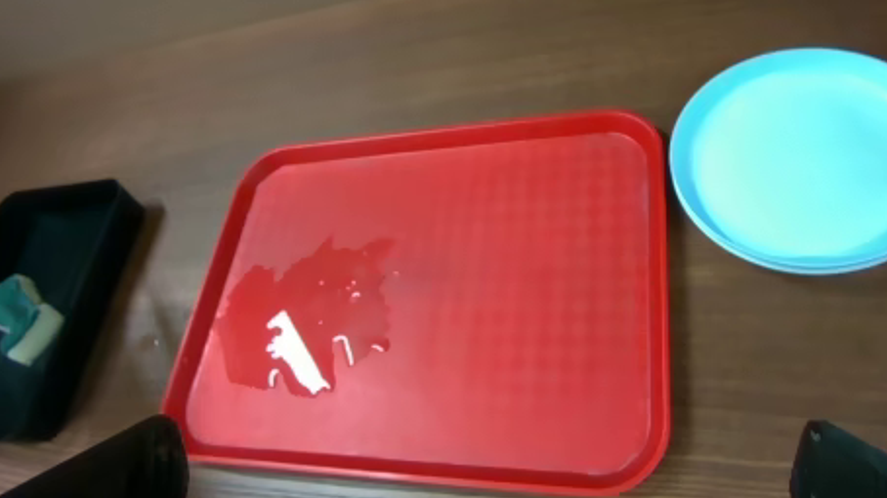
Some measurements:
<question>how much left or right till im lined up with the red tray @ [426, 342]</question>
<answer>Something like 5.0 cm left.</answer>
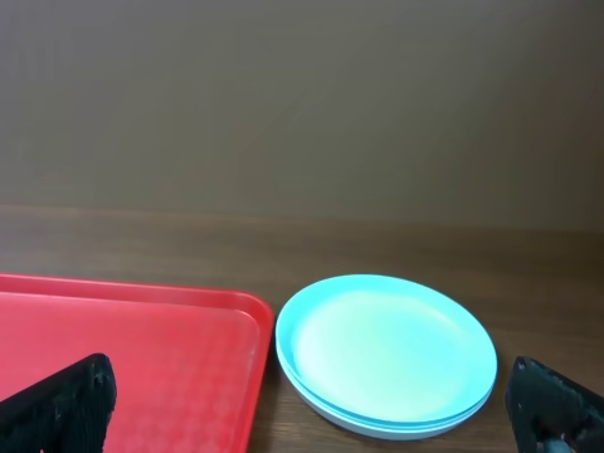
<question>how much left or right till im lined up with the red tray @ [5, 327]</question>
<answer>Something like 28.7 cm left.</answer>
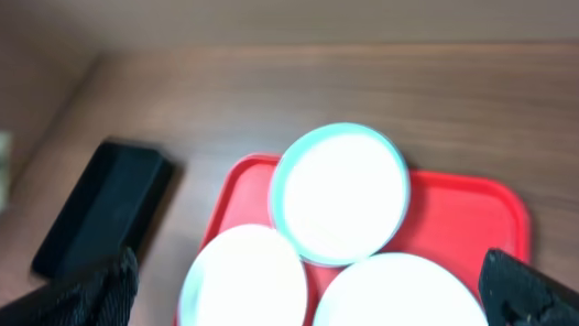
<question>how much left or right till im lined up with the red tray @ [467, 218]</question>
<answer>Something like 18.5 cm right.</answer>
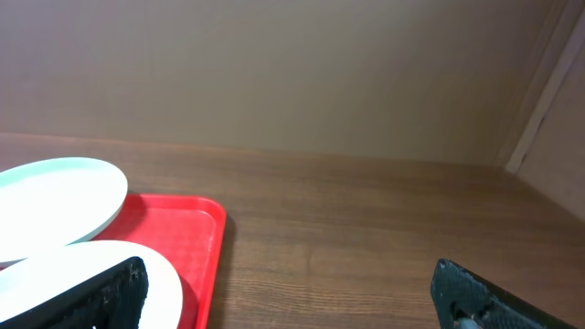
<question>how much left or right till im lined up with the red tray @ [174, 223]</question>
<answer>Something like 15.3 cm left.</answer>
